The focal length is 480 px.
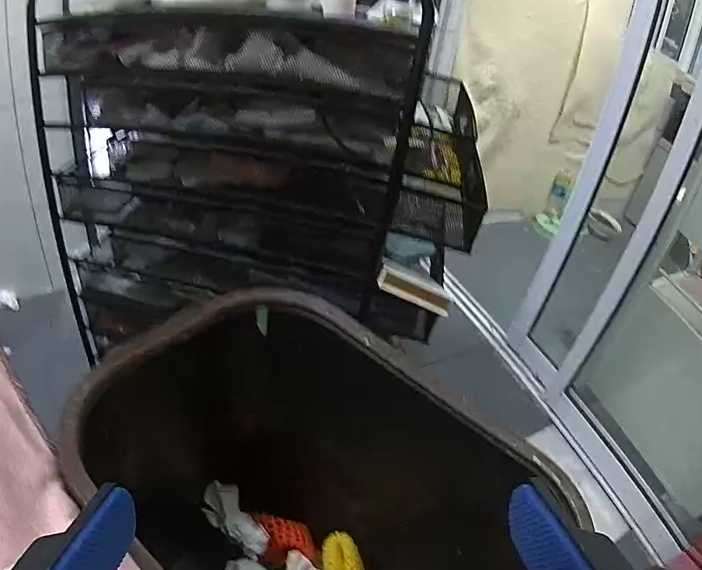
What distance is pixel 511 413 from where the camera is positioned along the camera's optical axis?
112.8cm

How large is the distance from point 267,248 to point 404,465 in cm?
35.0

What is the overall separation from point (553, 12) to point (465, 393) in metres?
1.321

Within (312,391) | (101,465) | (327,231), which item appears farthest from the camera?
(327,231)

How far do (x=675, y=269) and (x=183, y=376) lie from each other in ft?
3.258

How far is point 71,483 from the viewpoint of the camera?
19.2 centimetres

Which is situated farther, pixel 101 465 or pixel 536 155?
pixel 536 155

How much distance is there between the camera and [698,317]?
83.1 cm

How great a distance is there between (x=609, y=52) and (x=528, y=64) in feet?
1.490

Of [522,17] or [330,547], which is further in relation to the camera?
[522,17]

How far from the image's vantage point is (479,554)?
309 mm

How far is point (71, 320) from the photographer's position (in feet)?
3.728

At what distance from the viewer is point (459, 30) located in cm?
129.1

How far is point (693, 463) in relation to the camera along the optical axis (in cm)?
82.6

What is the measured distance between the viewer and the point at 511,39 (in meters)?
1.386

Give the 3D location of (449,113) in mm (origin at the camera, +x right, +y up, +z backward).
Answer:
(141, 247, -644)

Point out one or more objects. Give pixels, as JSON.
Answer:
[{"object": "yellow foam net", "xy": [345, 564]}, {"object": "orange foam net", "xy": [279, 533]}, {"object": "black wire rack", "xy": [236, 157]}]

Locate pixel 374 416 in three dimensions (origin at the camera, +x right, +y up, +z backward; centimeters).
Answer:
(1.7, -9.5, -33.6)
